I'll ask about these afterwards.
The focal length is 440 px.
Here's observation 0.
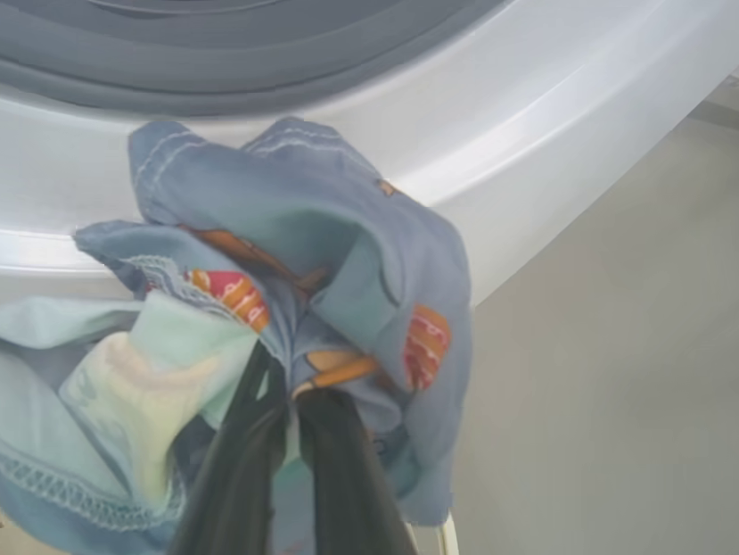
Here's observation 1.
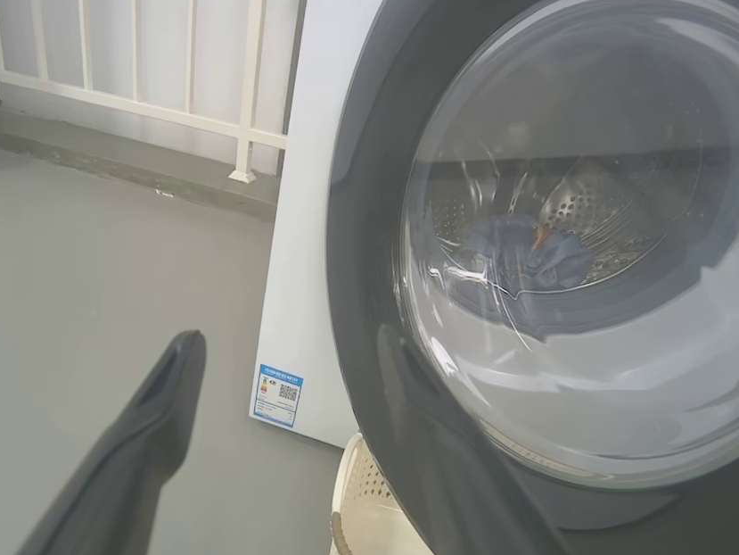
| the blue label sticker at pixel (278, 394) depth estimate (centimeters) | 61.4 |
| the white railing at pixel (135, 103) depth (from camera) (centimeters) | 113.5 |
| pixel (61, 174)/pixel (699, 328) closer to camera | pixel (699, 328) |
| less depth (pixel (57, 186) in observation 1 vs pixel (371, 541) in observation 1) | pixel (371, 541) in observation 1 |
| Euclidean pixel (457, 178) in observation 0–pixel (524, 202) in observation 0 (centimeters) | 6.4 |
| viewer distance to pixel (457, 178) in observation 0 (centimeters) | 24.5 |
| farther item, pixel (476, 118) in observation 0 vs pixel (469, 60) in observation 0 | pixel (476, 118) in observation 0 |
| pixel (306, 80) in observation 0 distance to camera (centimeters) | 17.6 |
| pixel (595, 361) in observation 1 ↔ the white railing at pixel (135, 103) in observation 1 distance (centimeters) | 124.2 |
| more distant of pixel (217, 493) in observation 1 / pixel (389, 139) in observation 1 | pixel (217, 493) in observation 1 |
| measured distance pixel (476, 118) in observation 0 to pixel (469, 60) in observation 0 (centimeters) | 3.6 |
